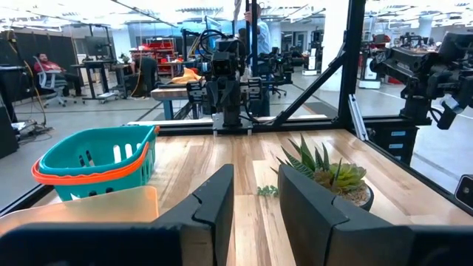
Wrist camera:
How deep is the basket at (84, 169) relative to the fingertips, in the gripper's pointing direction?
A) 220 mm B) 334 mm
A)
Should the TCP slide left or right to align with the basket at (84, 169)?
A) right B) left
B)
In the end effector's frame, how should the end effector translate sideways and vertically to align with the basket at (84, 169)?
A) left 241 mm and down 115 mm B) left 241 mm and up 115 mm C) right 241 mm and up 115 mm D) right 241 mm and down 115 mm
A)
